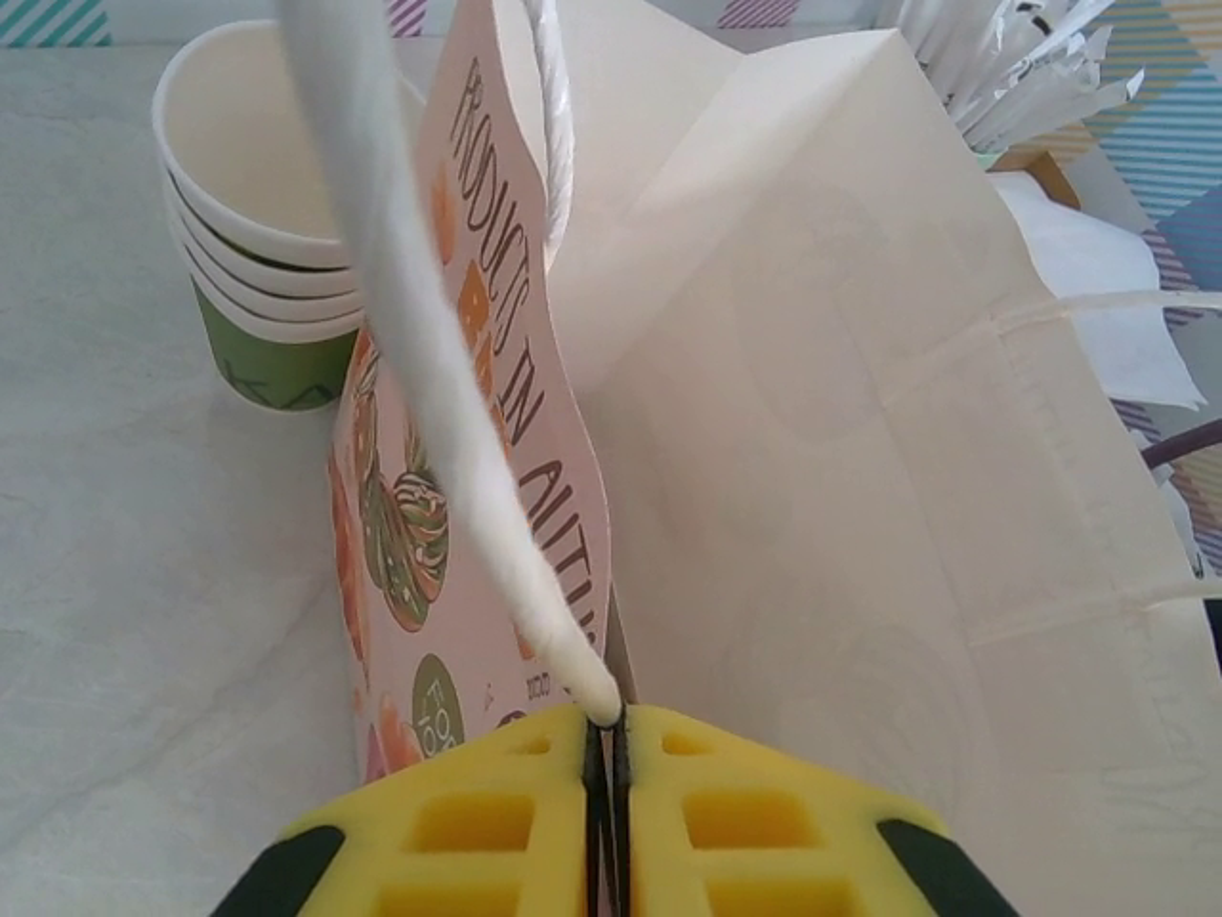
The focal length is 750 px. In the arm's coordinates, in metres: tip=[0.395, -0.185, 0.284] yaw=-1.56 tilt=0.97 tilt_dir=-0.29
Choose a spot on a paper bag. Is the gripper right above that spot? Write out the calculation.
Paper bag: at (902, 564)
Spot straight below the gripper: (349, 801)
Error right in the image: about 0.122 m
Error up in the image: about 0.058 m
Image right, in the arm's axes = (cos(yaw), sin(yaw)) = (cos(-1.56), sin(-1.56)) = (0.011, -1.000)
Image up, in the arm's axes = (-sin(yaw), cos(yaw)) = (1.000, 0.011)
Move = error right * image right + error up * image up = 0.122 * (0.011, -1.000) + 0.058 * (1.000, 0.011) = (0.059, -0.121) m
Target = tip + move = (0.395, -0.185) + (0.059, -0.121) = (0.454, -0.306) m
Length of the move = sqrt(0.059^2 + (-0.121)^2) = 0.135 m
Lined up (within 0.02 m)? 0.135 >= 0.02, so no
